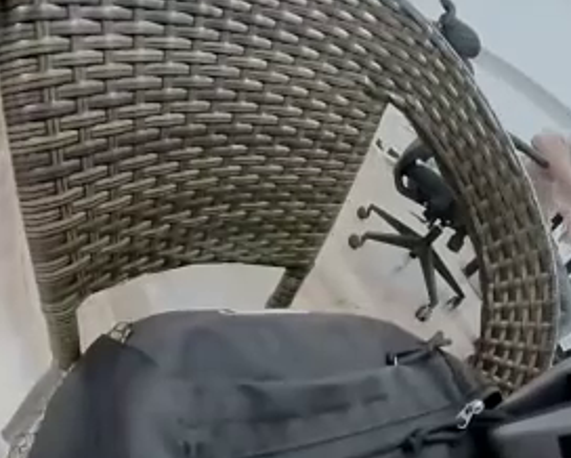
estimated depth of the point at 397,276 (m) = 1.60
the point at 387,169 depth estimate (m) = 3.32
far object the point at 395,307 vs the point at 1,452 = point at 395,307
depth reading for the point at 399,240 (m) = 1.66
